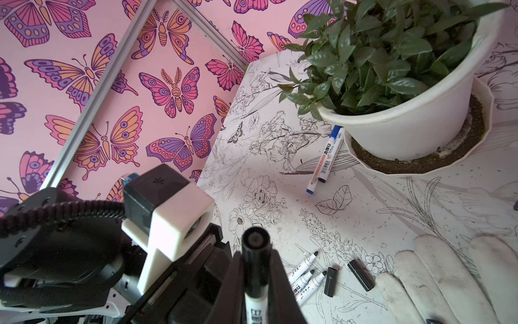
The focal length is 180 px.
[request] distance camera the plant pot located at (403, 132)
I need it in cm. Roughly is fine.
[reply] Around 20 cm
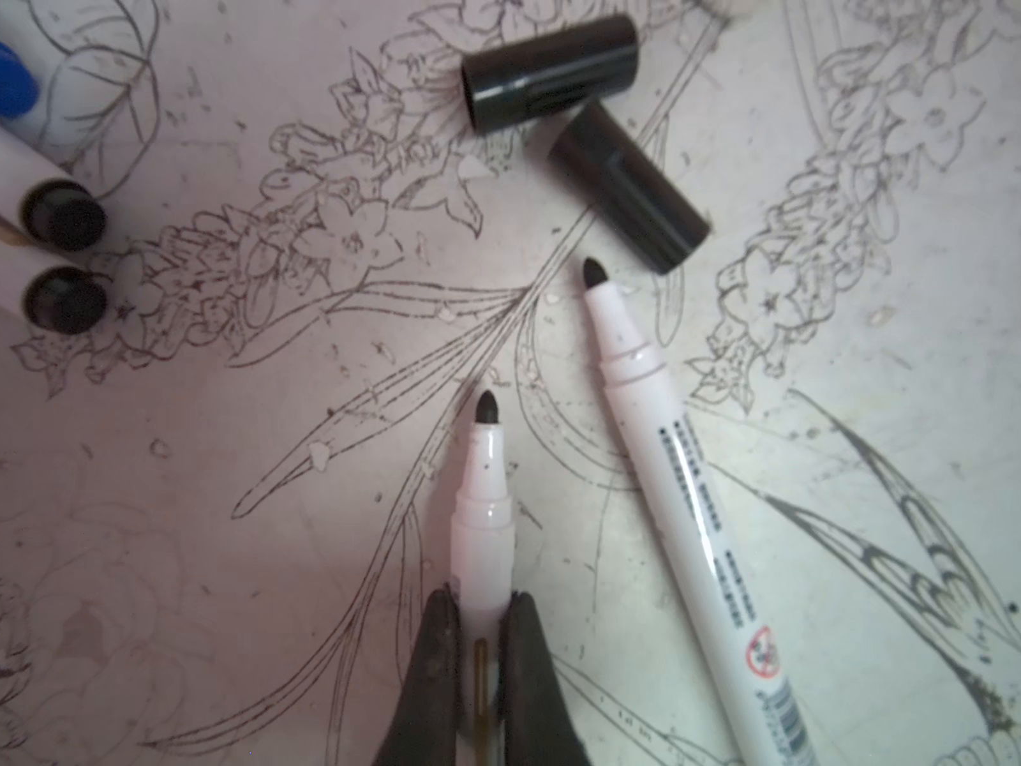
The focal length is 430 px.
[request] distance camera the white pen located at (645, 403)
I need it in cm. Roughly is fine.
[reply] Around 8 cm
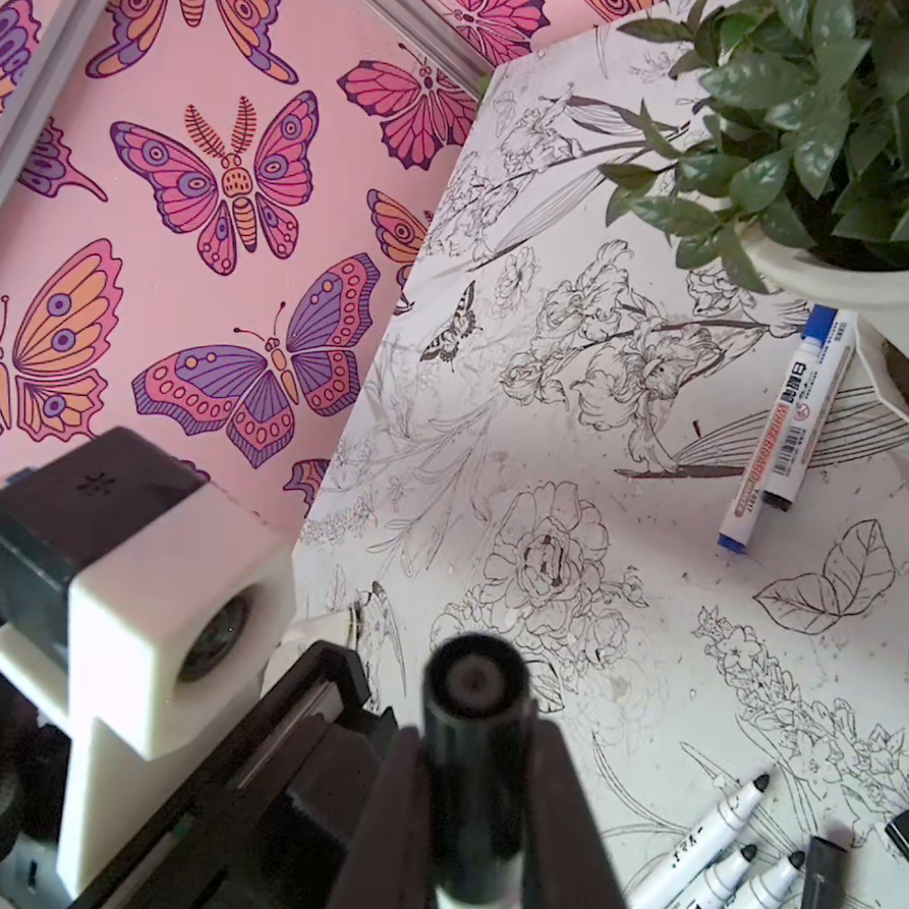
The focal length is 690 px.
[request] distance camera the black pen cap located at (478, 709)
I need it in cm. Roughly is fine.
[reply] Around 8 cm
